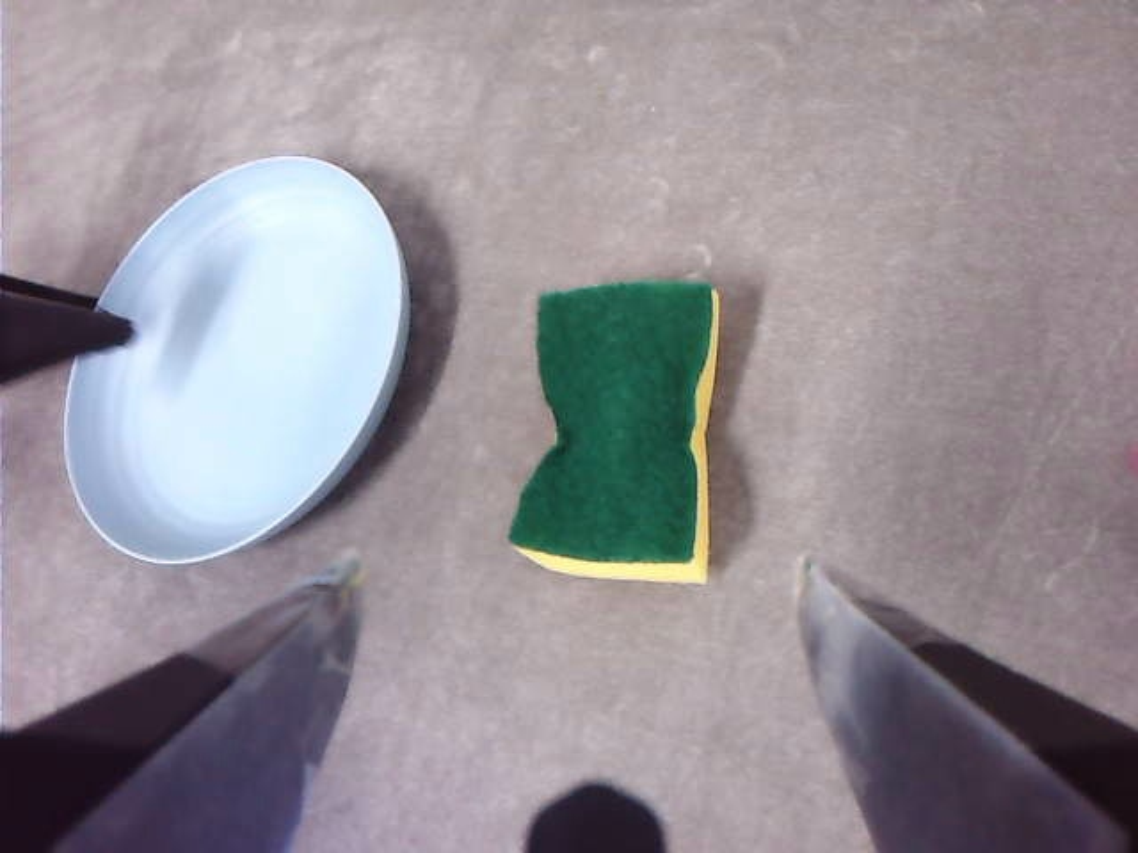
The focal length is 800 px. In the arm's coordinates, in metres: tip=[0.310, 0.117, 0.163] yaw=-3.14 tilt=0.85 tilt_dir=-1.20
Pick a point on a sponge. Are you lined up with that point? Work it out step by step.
Sponge: pixel (617, 434)
Spot straight below the gripper: (752, 673)
Gap right in the image ≈ -0.033 m
Gap up in the image ≈ 0.075 m
Image right, in the arm's axes = (cos(yaw), sin(yaw)) = (cos(-3.14), sin(-3.14)) = (-1.000, -0.002)
Image up, in the arm's axes = (-sin(yaw), cos(yaw)) = (0.002, -1.000)
Move = gap right · image right + gap up · image up = -0.033 · (-1.000, -0.002) + 0.075 · (0.002, -1.000) = (0.033, -0.075) m
New position = tip + move = (0.310, 0.117) + (0.033, -0.075) = (0.343, 0.042) m
Length of the move = √(0.033² + (-0.075)²) = 0.082 m
Lined up (within 0.02 m)? 0.082 ≥ 0.02, so no
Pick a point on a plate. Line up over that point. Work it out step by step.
Plate: pixel (240, 354)
Spot straight below the gripper: (752, 673)
Gap right in the image ≈ -0.241 m
Gap up in the image ≈ 0.158 m
Image right, in the arm's axes = (cos(yaw), sin(yaw)) = (cos(-3.14), sin(-3.14)) = (-1.000, -0.002)
Image up, in the arm's axes = (-sin(yaw), cos(yaw)) = (0.002, -1.000)
Move = gap right · image right + gap up · image up = -0.241 · (-1.000, -0.002) + 0.158 · (0.002, -1.000) = (0.241, -0.158) m
New position = tip + move = (0.310, 0.117) + (0.241, -0.158) = (0.551, -0.041) m
Length of the move = √(0.241² + (-0.158)²) = 0.288 m
Already lined up (within 0.02 m)? 0.288 ≥ 0.02, so no
